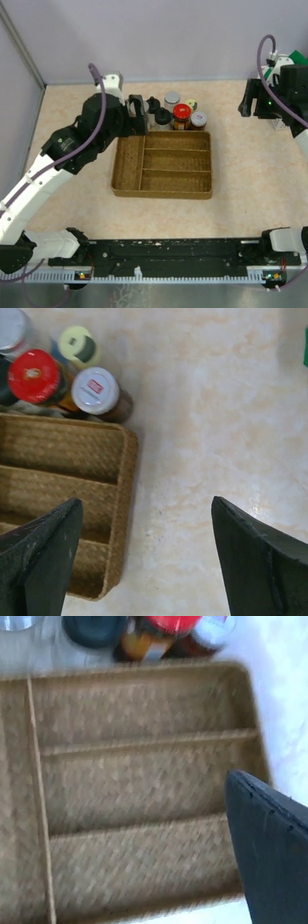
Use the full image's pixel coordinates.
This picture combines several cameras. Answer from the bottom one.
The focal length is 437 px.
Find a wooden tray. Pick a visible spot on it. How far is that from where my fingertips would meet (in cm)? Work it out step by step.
Where the fingertips would meet: at (98, 780), depth ≈ 14.9 cm
Wooden tray: at (138, 779), depth ≈ 50.3 cm
Ahead = object depth - fingertip depth = 50.3 - 14.9 = 35.4 cm
Right of the fingertips ≈ 4.6 cm
Down from the fingertips ≈ 4.5 cm
Distance = sqrt(ahead^2 + right^2 + down^2) = sqrt(35.4^2 + 4.6^2 + 4.5^2) = 36.0 cm
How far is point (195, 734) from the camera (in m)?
0.53
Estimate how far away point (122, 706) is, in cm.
52.1
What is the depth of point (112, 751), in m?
0.48
